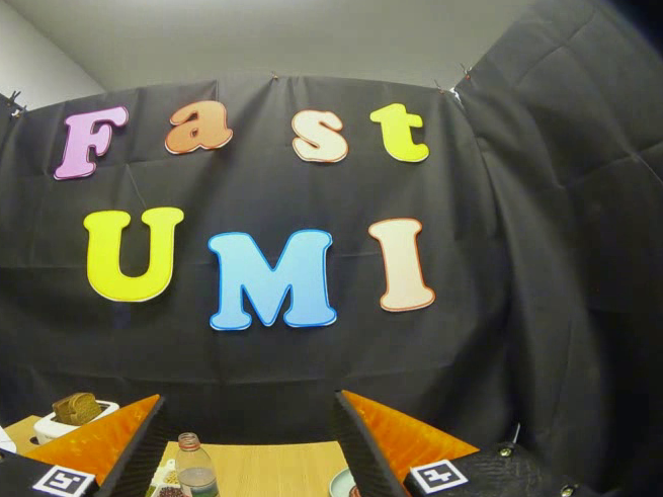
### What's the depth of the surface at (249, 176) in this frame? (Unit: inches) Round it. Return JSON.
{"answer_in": 38}

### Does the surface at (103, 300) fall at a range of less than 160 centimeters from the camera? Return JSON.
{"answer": true}

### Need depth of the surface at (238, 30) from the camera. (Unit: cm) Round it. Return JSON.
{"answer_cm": 180}

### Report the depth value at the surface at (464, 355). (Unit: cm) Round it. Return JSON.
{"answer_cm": 85}

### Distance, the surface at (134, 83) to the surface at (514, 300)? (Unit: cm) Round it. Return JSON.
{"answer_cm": 305}

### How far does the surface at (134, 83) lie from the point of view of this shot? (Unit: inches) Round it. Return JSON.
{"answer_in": 82}

